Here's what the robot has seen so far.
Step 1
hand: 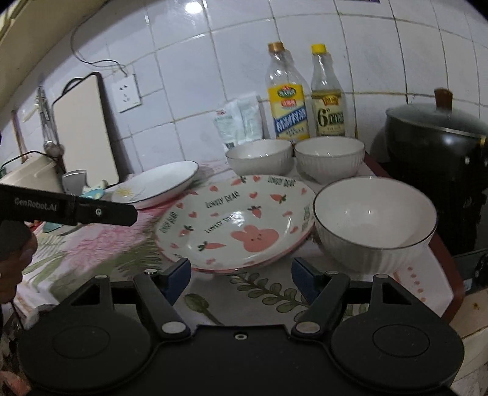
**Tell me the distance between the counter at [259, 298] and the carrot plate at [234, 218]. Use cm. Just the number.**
13.3

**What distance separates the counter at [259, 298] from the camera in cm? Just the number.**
19.3

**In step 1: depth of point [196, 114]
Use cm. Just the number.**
53.2

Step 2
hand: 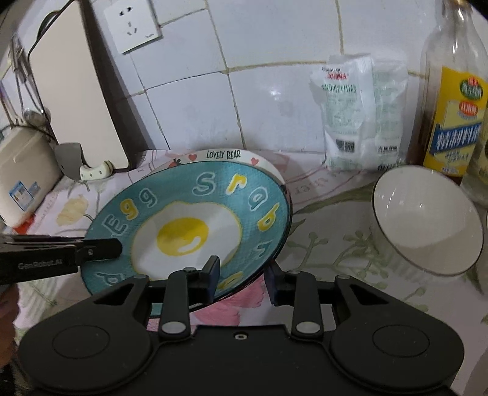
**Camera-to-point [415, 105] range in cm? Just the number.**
19.8

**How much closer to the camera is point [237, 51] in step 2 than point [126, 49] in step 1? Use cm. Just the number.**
21.0

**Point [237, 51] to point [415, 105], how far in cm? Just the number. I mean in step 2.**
23.6

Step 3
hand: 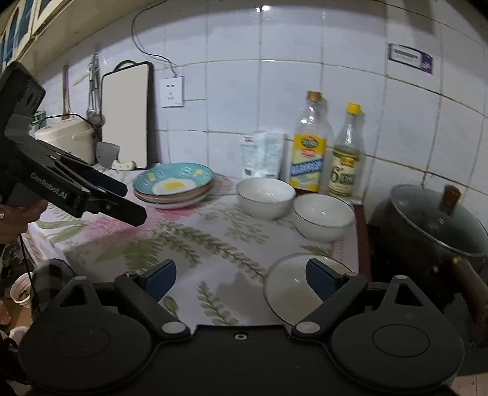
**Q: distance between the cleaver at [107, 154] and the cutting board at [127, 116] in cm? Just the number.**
18.0

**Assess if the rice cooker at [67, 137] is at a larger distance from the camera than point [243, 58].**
yes

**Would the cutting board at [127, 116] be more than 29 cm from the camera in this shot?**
yes

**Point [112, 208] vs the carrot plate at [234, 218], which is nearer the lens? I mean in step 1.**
point [112, 208]

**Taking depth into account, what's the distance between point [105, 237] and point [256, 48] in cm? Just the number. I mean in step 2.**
27.1

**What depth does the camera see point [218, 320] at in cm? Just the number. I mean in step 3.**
26.5

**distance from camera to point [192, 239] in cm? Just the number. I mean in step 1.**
28.4

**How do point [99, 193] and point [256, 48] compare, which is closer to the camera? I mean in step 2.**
point [256, 48]

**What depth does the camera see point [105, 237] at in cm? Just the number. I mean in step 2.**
18.5

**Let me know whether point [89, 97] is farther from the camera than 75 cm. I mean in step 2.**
no

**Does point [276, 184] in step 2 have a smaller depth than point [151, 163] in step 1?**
yes

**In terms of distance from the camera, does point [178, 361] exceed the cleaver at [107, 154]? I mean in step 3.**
no

